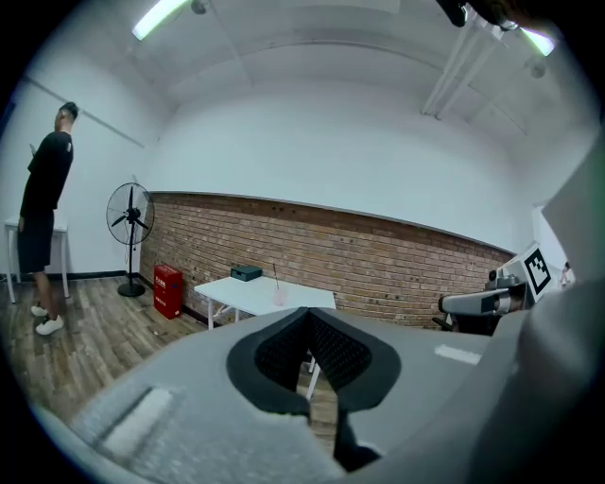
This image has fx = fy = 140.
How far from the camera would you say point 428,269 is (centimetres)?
103 centimetres
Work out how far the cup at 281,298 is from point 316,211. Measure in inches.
30 inches
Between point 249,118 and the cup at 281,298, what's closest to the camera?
The cup at 281,298
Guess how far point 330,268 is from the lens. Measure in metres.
1.16 metres
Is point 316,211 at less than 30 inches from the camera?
No
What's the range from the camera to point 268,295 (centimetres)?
85 centimetres
